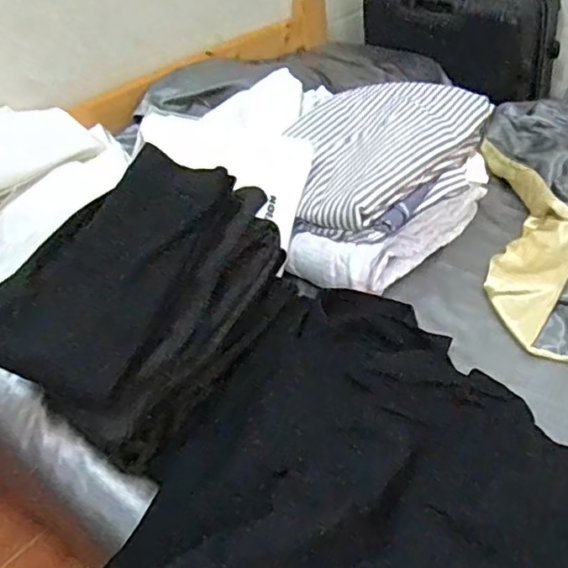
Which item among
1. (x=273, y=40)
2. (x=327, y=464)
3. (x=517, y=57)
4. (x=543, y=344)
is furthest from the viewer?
(x=273, y=40)

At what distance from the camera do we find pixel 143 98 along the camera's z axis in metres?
1.306

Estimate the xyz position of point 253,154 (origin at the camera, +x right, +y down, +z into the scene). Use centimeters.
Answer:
(-5.0, -21.8, 102.0)

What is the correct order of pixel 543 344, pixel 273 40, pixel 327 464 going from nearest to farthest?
pixel 327 464 → pixel 543 344 → pixel 273 40

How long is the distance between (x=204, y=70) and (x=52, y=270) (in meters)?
0.778

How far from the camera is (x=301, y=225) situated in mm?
953

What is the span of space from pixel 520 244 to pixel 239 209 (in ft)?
1.517

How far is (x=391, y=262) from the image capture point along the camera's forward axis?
0.915 m

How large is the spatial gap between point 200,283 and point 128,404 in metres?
0.155

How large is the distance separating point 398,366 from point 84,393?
36.2 cm

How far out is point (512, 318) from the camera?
838mm

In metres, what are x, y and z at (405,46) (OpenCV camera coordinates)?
(0.314, -0.616, 1.531)

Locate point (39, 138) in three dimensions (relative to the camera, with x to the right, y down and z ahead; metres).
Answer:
(-0.416, -0.251, 1.079)

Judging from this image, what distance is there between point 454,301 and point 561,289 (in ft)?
0.498

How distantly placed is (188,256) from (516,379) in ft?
1.431

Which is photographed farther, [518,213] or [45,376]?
[518,213]

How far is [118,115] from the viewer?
132.3 centimetres

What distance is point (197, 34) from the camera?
1598 mm

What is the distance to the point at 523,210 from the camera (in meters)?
1.074

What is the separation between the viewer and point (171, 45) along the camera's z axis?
1572 millimetres

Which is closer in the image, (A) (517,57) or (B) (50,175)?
(B) (50,175)

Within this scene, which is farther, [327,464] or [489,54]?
[489,54]

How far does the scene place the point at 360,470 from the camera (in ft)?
2.137
